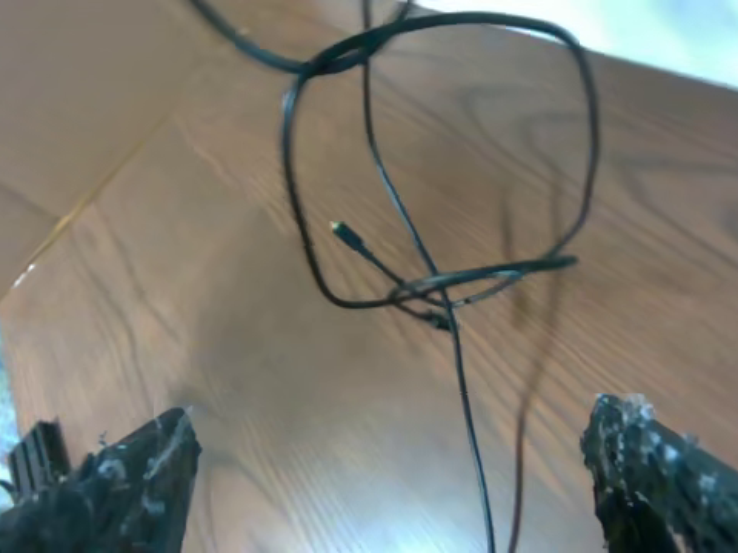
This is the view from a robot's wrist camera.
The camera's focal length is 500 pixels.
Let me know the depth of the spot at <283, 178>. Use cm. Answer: around 64.2 centimetres
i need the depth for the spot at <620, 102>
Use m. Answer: around 0.460 metres
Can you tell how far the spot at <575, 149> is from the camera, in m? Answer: around 0.460 metres
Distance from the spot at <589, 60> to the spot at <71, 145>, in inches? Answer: around 31.2 inches
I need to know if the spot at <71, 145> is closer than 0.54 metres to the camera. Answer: no
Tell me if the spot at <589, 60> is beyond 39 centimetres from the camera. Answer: yes
